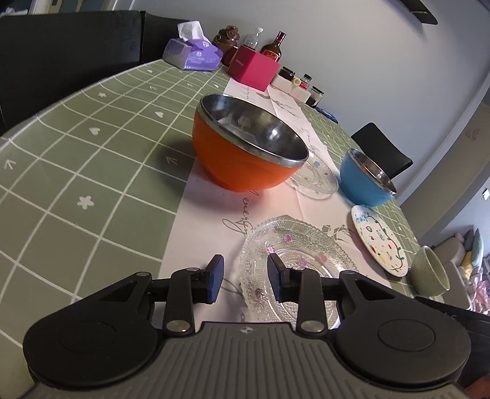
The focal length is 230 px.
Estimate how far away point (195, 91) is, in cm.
42.8
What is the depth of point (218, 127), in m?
0.187
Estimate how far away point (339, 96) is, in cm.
105.2
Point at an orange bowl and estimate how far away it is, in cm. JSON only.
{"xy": [245, 149], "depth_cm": 18.8}
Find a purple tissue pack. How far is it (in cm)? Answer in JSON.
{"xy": [196, 54], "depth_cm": 51.3}
